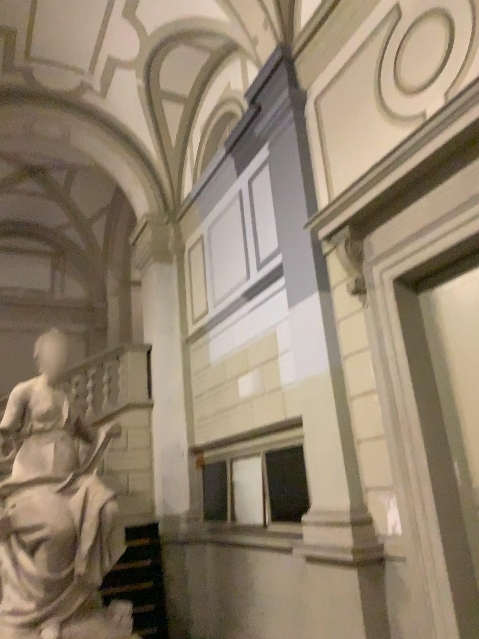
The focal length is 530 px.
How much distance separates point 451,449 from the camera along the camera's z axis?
384cm

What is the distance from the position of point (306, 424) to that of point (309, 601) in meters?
1.49

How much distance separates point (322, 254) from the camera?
495 cm

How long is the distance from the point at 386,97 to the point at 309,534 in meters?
3.67

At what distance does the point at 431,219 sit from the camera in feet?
12.6

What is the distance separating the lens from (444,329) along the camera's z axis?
13.2ft

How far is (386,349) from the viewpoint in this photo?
13.7 feet

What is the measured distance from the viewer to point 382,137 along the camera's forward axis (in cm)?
432

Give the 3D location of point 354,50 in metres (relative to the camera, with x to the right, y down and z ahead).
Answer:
(1.06, -2.41, 4.90)

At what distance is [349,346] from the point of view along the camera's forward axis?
4578mm

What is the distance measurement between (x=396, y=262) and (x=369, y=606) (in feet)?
8.62

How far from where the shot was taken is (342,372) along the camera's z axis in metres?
4.62

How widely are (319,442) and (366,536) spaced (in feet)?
2.80

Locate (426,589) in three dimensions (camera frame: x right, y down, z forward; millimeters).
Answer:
(1300, 1908, 3682)

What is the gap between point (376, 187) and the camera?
4102mm

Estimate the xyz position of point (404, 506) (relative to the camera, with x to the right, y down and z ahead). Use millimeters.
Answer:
(1207, 1412, 3883)
